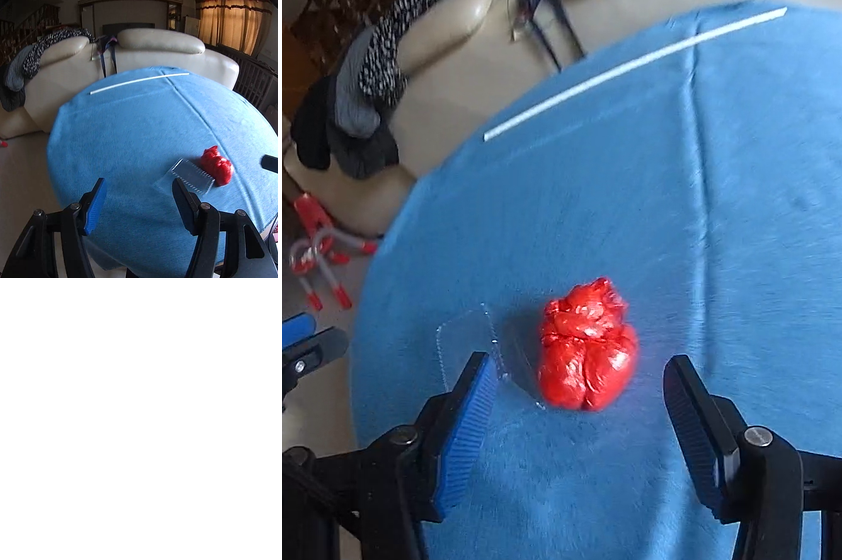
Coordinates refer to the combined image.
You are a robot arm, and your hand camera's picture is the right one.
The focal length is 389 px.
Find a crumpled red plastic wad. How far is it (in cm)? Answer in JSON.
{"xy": [588, 349], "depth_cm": 20.7}
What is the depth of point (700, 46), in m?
0.504
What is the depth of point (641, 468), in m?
0.183
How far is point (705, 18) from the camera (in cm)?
57.7
